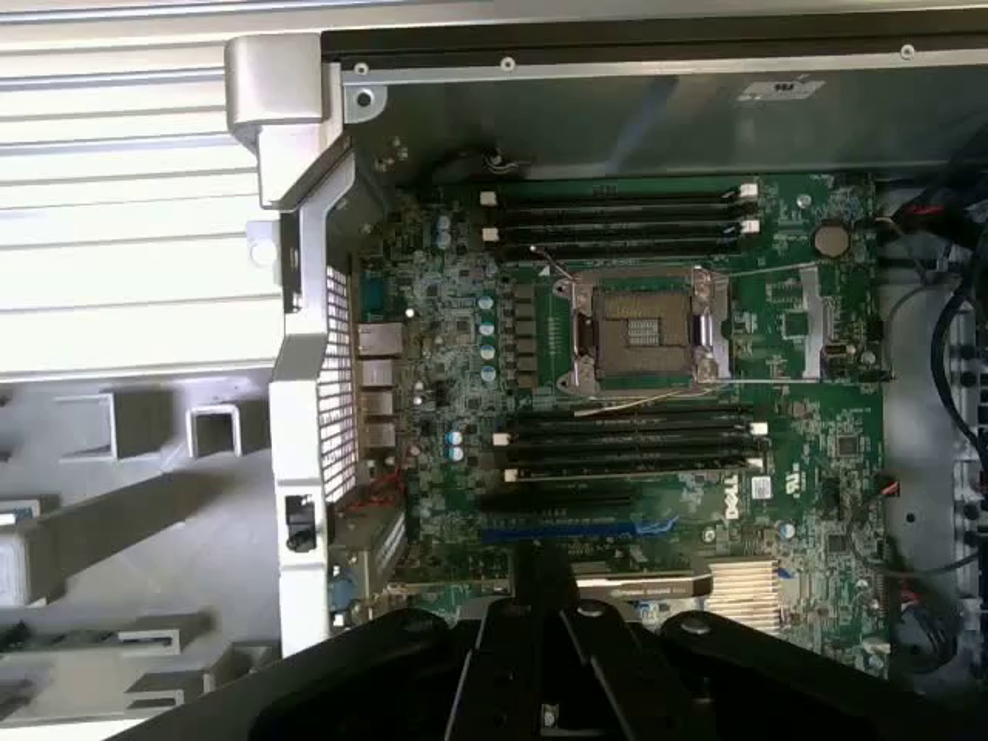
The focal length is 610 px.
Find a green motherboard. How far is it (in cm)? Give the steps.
Position in the image: (639, 362)
Edge pixels: (393, 434), (882, 423)
Apparent size = √((882 - 393)² + (434 - 423)²) = 489 px
Real size ≈ 29.2 cm
Depth = focal length · real size / apparent size = 610 · 29.2 / 489 = 36.4 cm
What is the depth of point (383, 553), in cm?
28.1
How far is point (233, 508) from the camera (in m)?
0.37
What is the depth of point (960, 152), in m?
0.33
